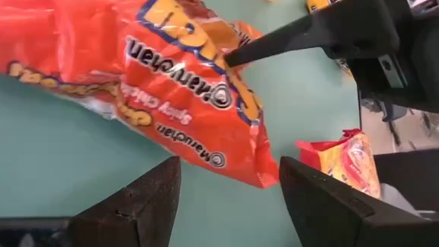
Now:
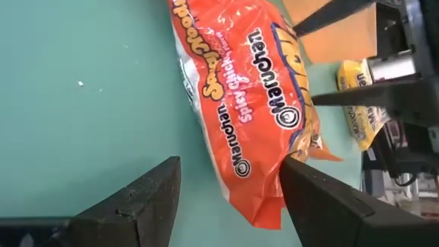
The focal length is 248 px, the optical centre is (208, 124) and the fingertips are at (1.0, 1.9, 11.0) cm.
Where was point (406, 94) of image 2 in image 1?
[343, 19]
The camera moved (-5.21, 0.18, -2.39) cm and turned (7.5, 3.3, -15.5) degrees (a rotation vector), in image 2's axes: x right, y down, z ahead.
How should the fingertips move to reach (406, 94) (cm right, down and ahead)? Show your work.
In image 1: (343, 19)
Lens distortion: small
With the camera's turn undone = (343, 19) rotated by (-7.5, -3.3, 15.5) degrees = (338, 92)
Parallax in x = 338 − 406 = -68 px
Pixels from centre = 338 − 208 = 130 px
Depth = (focal length × move right − pixels from centre × move ahead) / parallax = (248 × (-5.21) − 130 × (-2.39)) / (-68) = (-1292.08 − (-310.7)) / (-68) = -981.38 / (-68) = 14.4 cm
Right of the camera ≈ 11.7 cm
Down from the camera ≈ -1.8 cm
Offset = (right, down, depth) − fingertips = (11.7, -1.8, 14.4) − (1.0, 1.9, 11.0) = (10.7, -3.7, 3.4) cm
Would closing now pinch that exact spot? no
